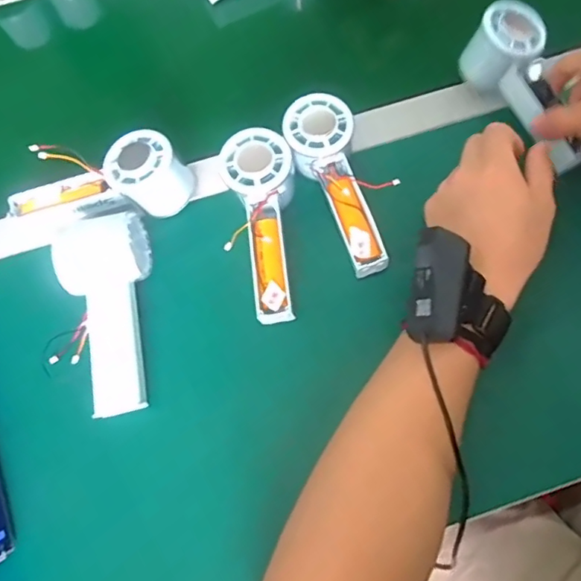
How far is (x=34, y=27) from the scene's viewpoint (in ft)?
2.150

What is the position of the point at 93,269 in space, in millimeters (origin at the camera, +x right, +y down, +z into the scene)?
(-149, -21, 413)

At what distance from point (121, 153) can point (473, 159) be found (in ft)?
0.923

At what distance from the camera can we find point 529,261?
35.4cm

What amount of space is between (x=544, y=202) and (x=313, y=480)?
24.6 centimetres

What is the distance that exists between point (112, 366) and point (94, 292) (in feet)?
0.190

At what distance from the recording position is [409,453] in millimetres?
339

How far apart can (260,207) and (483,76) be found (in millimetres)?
235

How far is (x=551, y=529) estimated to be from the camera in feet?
1.737

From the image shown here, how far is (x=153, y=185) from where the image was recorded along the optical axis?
422mm

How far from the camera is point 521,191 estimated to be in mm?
351

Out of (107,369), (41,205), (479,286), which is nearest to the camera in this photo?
(479,286)

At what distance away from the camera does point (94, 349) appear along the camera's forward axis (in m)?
0.404

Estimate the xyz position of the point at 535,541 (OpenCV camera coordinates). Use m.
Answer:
(0.232, 0.227, 0.518)

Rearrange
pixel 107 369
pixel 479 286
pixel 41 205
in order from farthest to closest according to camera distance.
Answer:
pixel 41 205 > pixel 107 369 > pixel 479 286

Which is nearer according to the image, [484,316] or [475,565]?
[484,316]

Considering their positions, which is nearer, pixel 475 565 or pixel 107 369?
pixel 107 369

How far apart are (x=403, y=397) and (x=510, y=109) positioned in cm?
27.0

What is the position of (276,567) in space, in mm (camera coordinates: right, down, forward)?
(-6, 156, 336)

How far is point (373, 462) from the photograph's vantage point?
1.119 ft

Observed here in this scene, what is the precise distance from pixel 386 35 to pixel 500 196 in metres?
0.403

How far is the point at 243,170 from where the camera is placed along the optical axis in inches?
15.88
